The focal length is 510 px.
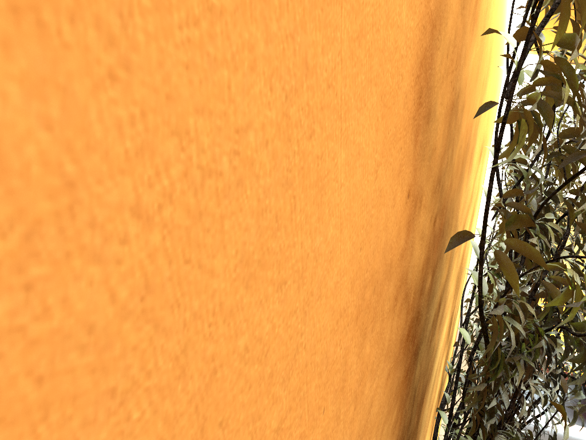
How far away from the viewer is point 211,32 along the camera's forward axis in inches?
8.9

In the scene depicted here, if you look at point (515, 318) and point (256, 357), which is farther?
point (515, 318)

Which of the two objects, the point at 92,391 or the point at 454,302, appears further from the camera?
the point at 454,302

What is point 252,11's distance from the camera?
0.26 metres

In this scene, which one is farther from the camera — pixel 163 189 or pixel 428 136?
pixel 428 136

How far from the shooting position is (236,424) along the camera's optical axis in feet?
1.05

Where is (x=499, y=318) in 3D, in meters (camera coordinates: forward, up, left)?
(0.94, -0.18, -0.38)

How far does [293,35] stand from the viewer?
1.00ft

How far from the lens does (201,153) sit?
0.77 ft

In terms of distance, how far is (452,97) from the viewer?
1.05 m

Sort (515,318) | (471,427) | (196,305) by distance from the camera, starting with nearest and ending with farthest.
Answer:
(196,305) → (515,318) → (471,427)

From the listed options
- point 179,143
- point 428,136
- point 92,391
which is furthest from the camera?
point 428,136

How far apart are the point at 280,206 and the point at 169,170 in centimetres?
12

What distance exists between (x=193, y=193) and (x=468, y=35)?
1073 mm

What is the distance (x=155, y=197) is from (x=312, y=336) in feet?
0.86

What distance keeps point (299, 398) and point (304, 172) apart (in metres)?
0.20

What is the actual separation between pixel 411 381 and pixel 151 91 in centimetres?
117

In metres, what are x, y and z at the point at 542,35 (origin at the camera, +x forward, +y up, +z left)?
(1.10, 0.40, -0.54)

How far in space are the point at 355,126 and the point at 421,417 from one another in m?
1.48

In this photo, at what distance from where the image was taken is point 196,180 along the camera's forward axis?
0.23 m

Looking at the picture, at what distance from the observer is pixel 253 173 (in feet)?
0.94

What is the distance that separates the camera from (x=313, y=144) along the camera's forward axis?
364 millimetres

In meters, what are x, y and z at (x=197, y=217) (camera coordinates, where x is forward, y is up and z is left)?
(0.24, 0.00, 0.05)
